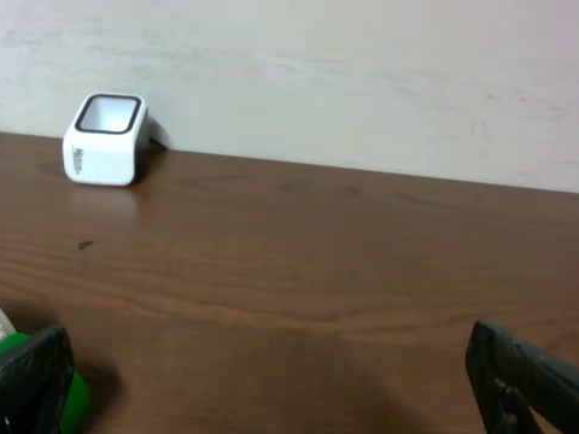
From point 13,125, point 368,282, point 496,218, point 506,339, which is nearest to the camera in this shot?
point 506,339

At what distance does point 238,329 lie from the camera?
0.32 meters

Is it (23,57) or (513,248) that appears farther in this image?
(23,57)

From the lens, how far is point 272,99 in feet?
1.87

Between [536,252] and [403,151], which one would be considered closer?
[536,252]

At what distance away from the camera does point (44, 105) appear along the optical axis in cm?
57.9

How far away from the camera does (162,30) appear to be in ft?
1.72

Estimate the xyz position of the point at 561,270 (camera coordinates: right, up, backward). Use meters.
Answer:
(0.298, -0.059, -0.448)

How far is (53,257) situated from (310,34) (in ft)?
1.36

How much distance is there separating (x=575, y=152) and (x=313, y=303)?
0.51 m

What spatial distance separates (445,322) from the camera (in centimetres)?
35.2

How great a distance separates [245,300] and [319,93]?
1.130 ft

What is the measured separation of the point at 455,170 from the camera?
2.045ft

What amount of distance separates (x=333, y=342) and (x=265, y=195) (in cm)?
24.5

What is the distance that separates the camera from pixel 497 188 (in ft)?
2.05

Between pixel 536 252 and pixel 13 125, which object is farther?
pixel 13 125

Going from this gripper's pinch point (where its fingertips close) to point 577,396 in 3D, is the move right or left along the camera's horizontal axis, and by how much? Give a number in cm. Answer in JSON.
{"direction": "right", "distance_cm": 5.4}

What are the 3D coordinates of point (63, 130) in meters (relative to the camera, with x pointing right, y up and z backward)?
(-0.362, 0.138, -0.601)

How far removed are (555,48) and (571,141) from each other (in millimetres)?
143

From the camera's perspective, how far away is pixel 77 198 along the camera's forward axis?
456 millimetres

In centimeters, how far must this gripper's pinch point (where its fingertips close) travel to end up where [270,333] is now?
22.9

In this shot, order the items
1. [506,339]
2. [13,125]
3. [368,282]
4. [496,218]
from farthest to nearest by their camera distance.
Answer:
[13,125] → [496,218] → [368,282] → [506,339]

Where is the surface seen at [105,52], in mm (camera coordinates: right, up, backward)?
(-263, 235, -538)

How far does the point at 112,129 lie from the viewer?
0.49 meters

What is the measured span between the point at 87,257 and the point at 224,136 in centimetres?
30.3

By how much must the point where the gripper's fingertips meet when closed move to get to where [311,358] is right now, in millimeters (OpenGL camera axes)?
(23, -74, -205)

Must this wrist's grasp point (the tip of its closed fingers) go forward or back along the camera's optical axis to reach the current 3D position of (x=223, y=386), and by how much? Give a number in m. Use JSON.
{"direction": "forward", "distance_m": 0.175}
